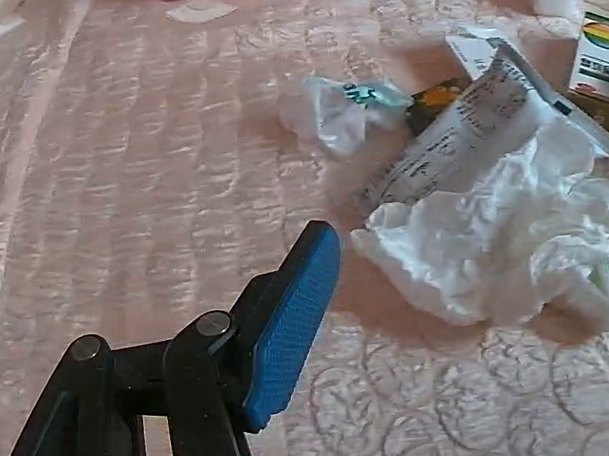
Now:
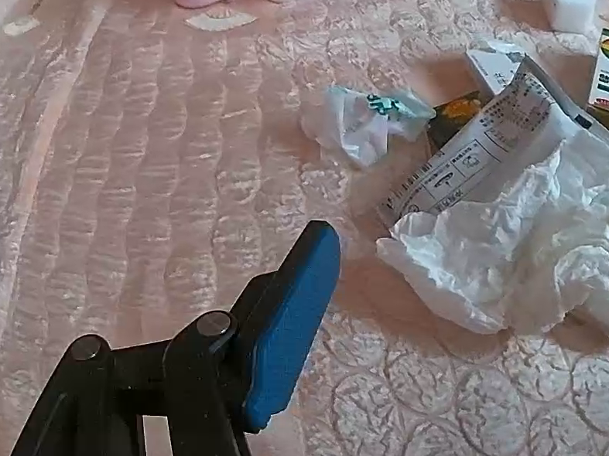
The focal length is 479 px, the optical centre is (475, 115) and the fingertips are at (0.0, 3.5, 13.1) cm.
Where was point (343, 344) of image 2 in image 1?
[322, 337]
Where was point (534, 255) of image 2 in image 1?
[511, 246]
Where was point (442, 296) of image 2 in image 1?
[418, 287]
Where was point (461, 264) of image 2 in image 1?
[437, 255]
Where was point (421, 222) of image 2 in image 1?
[396, 212]
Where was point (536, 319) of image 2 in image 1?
[515, 310]
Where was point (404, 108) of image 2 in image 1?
[381, 97]
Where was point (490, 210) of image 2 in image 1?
[465, 200]
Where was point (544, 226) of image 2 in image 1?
[521, 216]
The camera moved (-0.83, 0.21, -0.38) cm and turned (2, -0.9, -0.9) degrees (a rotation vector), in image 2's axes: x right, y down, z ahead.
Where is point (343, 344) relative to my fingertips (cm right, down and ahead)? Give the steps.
In image 1: (322, 337)
Lens distortion: too large to triangulate
Depth ≈ 19.8 cm
Right of the camera ≈ -6.2 cm
Down from the camera ≈ 10.7 cm
Offset = (right, down, depth) − fingertips = (-6.2, 10.7, 19.8) − (0.0, 3.5, 13.1) = (-6.2, 7.2, 6.7) cm
Would closing now pinch that exact spot? no
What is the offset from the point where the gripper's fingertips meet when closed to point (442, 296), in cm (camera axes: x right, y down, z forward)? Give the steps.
In image 1: (418, 287)
Lens distortion: small
With the camera's turn undone = (418, 287) rotated by (-2, 0.9, 0.9) degrees = (422, 305)
Shift in x = 422 − 442 = -20 px
Pixels from centre = 422 − 475 = -53 px
Depth = (focal length × move right − pixels from centre × move ahead) / shift = (479 × (-0.83) − (-53) × (-0.38)) / (-20) = (-397.57 − 20.14) / (-20) = -417.71 / (-20) = 20.9 cm
Right of the camera ≈ -1.5 cm
Down from the camera ≈ 8.4 cm
Offset = (right, down, depth) − fingertips = (-1.5, 8.4, 20.9) − (0.0, 3.5, 13.1) = (-1.5, 4.9, 7.8) cm
Would closing now pinch that exact spot? no
